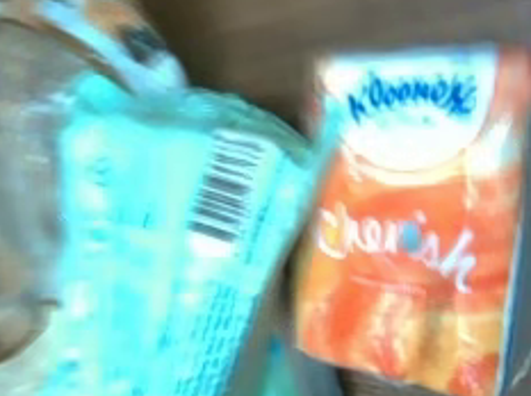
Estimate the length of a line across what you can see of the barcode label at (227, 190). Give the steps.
Real span ≈ 2.5 cm
Endpoints: (213, 238), (245, 136)
Span in pixels = √((245 - 213)² + (238 - 136)²) = 107 px
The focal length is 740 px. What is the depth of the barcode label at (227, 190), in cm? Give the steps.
Depth = focal length × real span / span in pixels = 740 × 2.5 / 107 = 17.3 cm
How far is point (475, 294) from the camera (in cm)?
15.8
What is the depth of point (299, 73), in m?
0.202
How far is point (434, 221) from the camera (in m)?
0.160
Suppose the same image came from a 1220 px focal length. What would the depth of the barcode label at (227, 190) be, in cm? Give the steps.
Depth = focal length × real span / span in pixels = 1220 × 2.5 / 107 = 28.5 cm
